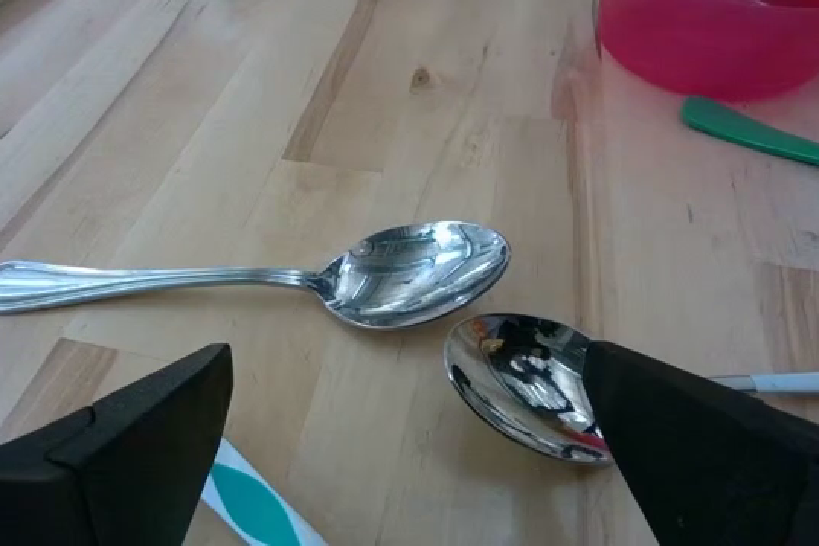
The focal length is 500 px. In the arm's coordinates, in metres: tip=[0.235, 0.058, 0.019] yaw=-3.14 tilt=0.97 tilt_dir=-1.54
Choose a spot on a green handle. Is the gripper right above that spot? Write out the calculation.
Green handle: at (711, 118)
Going straight down, the gripper lands at: (405, 424)
Offset right in the image ≈ 0.138 m
Offset up in the image ≈ 0.130 m
Image right, in the arm's axes = (cos(yaw), sin(yaw)) = (cos(-3.14), sin(-3.14)) = (-1.000, -0.002)
Image up, in the arm's axes = (-sin(yaw), cos(yaw)) = (0.002, -1.000)
Move = offset right × image right + offset up × image up = 0.138 × (-1.000, -0.002) + 0.130 × (0.002, -1.000) = (-0.138, -0.130) m
Target = tip + move = (0.235, 0.058) + (-0.138, -0.130) = (0.097, -0.072) m
Distance to move = √((-0.138)² + (-0.130)²) = 0.190 m
Lined up (within 0.02 m)? 0.190 ≥ 0.02, so no
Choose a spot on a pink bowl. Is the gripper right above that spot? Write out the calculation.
Pink bowl: at (717, 48)
Going straight down, the gripper lands at: (405, 424)
Offset right in the image ≈ 0.126 m
Offset up in the image ≈ 0.134 m
Image right, in the arm's axes = (cos(yaw), sin(yaw)) = (cos(-3.14), sin(-3.14)) = (-1.000, -0.002)
Image up, in the arm's axes = (-sin(yaw), cos(yaw)) = (0.002, -1.000)
Move = offset right × image right + offset up × image up = 0.126 × (-1.000, -0.002) + 0.134 × (0.002, -1.000) = (-0.126, -0.134) m
Target = tip + move = (0.235, 0.058) + (-0.126, -0.134) = (0.109, -0.076) m
Distance to move = √((-0.126)² + (-0.134)²) = 0.184 m
Lined up (within 0.02 m)? 0.184 ≥ 0.02, so no
